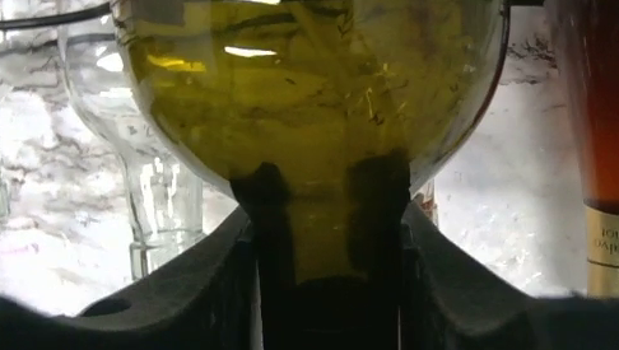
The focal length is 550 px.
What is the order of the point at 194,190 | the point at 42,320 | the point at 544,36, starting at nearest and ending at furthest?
1. the point at 42,320
2. the point at 544,36
3. the point at 194,190

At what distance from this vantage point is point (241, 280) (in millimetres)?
102

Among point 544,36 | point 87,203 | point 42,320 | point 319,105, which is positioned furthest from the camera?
point 87,203

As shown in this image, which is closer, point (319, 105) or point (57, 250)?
point (319, 105)

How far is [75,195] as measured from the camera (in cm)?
28.9

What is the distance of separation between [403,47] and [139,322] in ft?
0.190

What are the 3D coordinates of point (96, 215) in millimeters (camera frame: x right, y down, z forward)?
(-106, 20, 289)

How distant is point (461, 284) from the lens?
0.083 m

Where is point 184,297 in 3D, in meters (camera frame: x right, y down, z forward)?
(-0.017, 0.017, 0.080)

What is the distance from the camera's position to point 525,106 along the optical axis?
23.8 centimetres

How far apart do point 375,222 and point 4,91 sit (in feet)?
0.813

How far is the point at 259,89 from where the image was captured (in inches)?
3.70

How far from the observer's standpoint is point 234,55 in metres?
0.092

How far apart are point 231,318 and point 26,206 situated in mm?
240

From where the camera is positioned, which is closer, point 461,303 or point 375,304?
point 461,303

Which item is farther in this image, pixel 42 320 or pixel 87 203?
pixel 87 203

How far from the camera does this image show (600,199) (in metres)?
0.193

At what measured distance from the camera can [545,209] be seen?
0.805 ft

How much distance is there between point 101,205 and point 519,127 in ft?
0.677

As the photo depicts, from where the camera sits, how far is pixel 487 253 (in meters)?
0.255

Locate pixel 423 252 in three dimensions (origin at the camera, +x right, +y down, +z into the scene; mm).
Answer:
(20, 14, 98)

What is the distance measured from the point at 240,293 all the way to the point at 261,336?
26 mm
